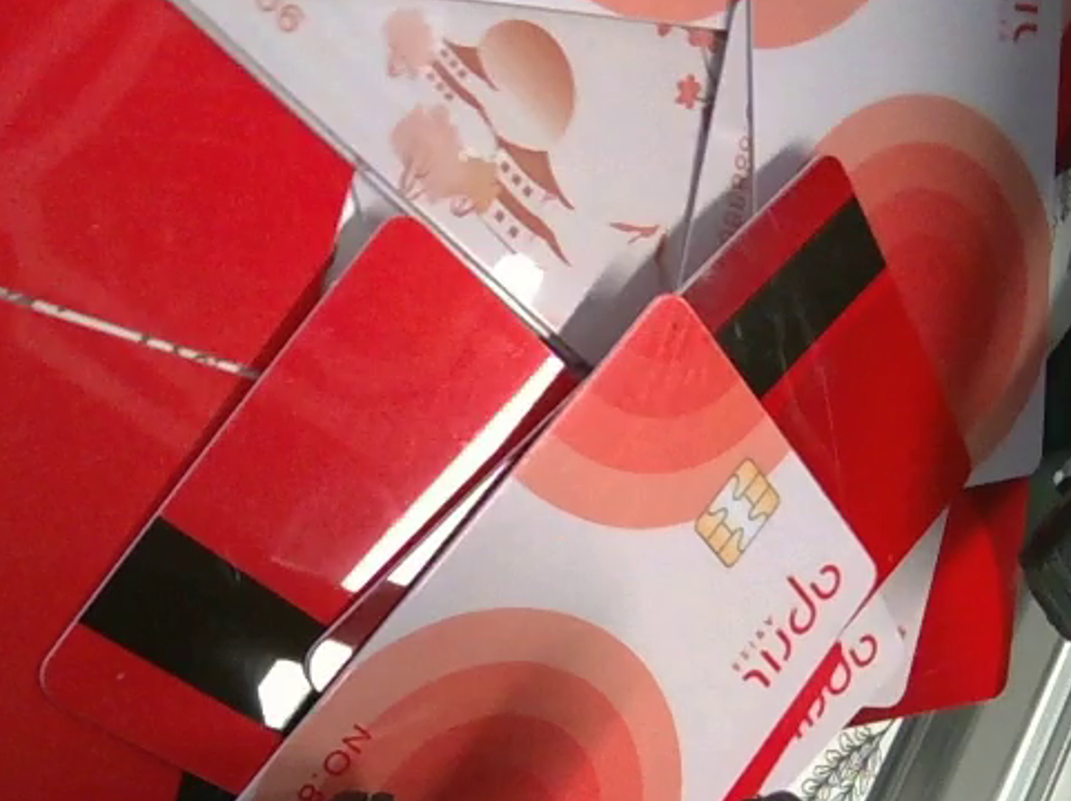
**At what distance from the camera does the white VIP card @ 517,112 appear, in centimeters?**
10.0 cm

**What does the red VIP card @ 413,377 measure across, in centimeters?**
2.1 cm

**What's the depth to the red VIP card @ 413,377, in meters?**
0.097 m

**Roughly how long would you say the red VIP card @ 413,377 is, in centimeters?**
5.5 cm

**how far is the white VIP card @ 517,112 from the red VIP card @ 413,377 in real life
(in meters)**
0.030 m

